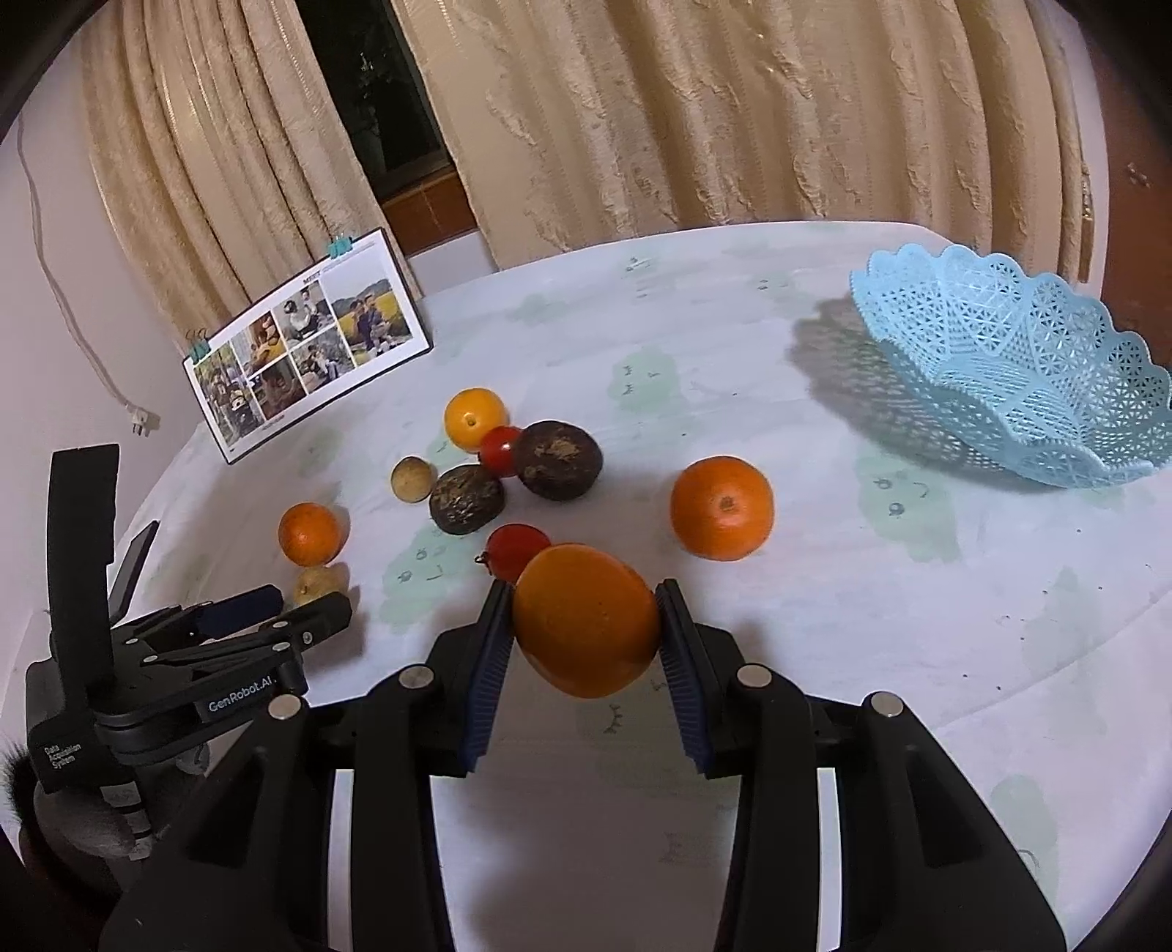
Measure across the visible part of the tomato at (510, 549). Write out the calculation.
Real size ≈ 2.5 cm
Endpoints: (490, 572), (532, 526)
Apparent size = √((532 - 490)² + (572 - 526)²) = 62 px
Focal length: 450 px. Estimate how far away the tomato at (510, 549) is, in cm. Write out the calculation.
Depth = focal length × real size / apparent size = 450 × 2.5 / 62 = 18.1 cm
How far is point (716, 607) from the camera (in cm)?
15.5
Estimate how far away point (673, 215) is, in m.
0.65
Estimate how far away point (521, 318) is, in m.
0.41
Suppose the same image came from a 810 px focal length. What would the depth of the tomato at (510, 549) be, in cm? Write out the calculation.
Depth = focal length × real size / apparent size = 810 × 2.5 / 62 = 32.7 cm
